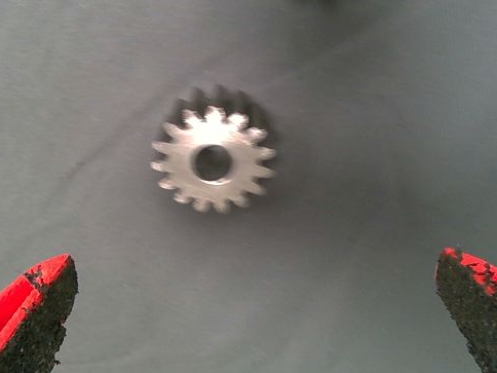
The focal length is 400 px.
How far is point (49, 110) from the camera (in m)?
0.155
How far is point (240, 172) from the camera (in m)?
0.138
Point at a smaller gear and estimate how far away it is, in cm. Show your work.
Position in the image: (212, 163)
Endpoints: (165, 156), (262, 161)
Apparent span = √((262 - 165)² + (161 - 156)²) = 97 px
Real span ≈ 3.4 cm
Distance = focal length × real span / apparent span = 400 × 3.4 / 97 = 14.0 cm
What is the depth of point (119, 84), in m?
0.149
